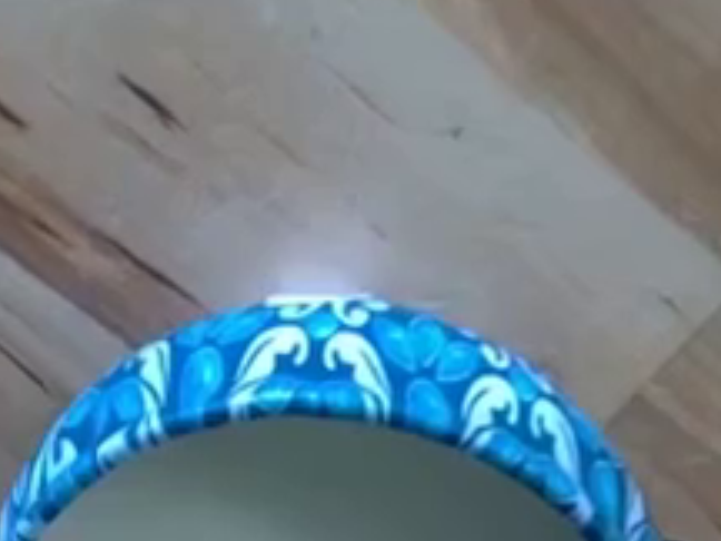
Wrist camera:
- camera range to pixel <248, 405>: 79 mm
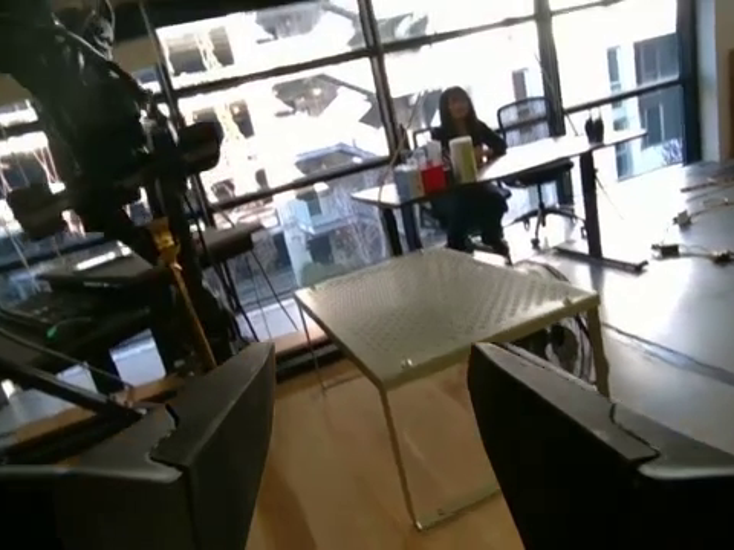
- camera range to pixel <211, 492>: 65 mm
